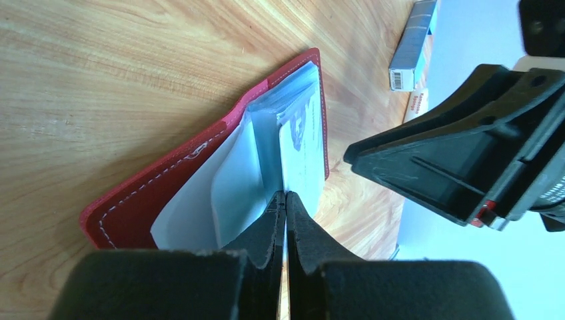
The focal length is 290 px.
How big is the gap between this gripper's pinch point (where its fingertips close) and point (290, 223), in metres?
0.050

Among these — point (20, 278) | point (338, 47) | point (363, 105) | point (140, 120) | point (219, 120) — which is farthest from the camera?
point (363, 105)

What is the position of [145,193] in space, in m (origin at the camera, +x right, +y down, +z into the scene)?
(-0.049, 0.010, 0.098)

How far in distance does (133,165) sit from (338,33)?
0.598 ft

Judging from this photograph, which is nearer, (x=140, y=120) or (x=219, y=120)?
(x=140, y=120)

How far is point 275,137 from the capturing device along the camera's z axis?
0.130 meters

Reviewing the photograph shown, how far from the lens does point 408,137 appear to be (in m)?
0.193

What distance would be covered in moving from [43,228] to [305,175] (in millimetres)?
119

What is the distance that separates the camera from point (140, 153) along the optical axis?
0.324 feet

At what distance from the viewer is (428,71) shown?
74.1cm

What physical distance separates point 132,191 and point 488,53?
2.717ft

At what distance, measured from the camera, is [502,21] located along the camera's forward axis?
0.662 metres

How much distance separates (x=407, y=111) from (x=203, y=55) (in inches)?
18.72

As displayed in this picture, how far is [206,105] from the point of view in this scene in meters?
0.120

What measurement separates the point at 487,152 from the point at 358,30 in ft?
0.490

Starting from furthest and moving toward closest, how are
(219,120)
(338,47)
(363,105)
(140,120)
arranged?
1. (363,105)
2. (338,47)
3. (219,120)
4. (140,120)

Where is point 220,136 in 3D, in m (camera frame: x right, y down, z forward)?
(-0.028, -0.011, 0.120)

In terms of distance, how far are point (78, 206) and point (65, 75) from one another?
37 millimetres

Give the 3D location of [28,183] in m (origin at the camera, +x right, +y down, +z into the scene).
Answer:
(-0.067, 0.005, 0.074)

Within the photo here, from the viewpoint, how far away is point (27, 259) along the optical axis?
0.250 feet

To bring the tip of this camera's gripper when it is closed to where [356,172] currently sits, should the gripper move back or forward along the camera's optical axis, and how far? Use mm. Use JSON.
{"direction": "forward", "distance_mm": 33}

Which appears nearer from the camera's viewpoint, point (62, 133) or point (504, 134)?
point (62, 133)

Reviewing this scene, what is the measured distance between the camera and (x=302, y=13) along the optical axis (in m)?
0.171

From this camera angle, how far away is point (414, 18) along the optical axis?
408 mm

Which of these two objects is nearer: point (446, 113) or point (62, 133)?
point (62, 133)

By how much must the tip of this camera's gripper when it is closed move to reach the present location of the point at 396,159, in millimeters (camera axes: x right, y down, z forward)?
(69, -20, 29)

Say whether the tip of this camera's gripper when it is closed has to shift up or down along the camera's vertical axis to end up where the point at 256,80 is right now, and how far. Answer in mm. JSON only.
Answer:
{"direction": "up", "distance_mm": 60}
